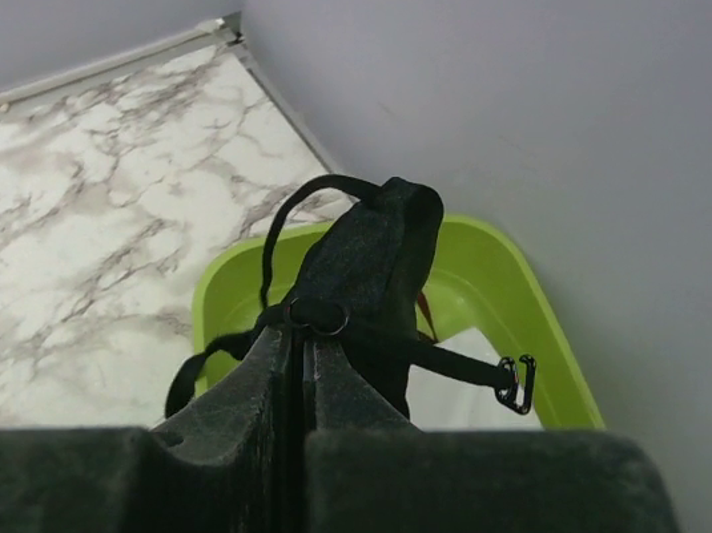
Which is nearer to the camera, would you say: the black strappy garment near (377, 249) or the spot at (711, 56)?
The black strappy garment near (377, 249).
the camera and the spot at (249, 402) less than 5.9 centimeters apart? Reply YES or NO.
NO
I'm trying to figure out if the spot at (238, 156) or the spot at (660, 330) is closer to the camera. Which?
It looks like the spot at (660, 330) is nearer.
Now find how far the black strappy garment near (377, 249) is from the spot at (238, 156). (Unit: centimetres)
About 46.1 centimeters.
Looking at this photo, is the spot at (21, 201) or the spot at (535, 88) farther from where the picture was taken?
Farther: the spot at (21, 201)
